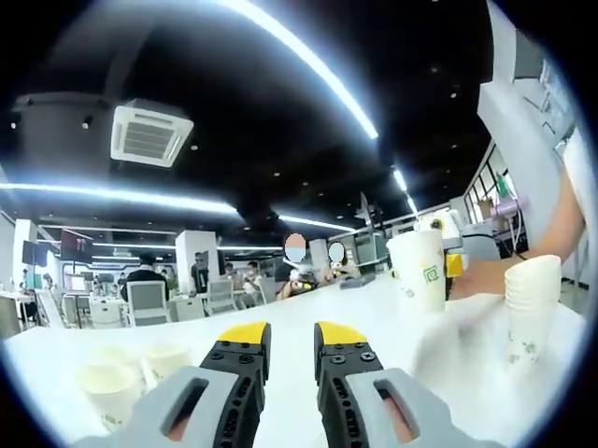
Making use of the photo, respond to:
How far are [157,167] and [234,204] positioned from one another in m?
2.003

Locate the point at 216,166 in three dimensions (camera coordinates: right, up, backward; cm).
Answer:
(-125.3, 104.7, -281.2)

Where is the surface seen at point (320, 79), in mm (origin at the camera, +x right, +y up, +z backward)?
(253, 1644, -1646)

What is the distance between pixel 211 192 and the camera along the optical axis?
350.9cm

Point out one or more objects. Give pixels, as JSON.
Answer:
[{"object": "white table", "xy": [308, 303]}]

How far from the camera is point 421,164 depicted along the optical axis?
3.508 m

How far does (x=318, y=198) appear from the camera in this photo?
178.68 inches

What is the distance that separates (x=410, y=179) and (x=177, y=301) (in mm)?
5271

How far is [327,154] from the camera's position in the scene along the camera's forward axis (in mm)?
3037

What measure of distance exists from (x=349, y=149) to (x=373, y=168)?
0.897 metres

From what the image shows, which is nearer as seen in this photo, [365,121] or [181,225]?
[365,121]

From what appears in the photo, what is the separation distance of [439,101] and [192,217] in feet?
18.150

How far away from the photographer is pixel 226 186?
134.80 inches

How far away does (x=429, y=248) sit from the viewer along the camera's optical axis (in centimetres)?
16.4

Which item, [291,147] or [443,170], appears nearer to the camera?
[291,147]

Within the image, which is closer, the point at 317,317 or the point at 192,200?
the point at 317,317

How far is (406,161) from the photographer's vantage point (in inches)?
134.34

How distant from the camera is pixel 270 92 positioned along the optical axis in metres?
1.750
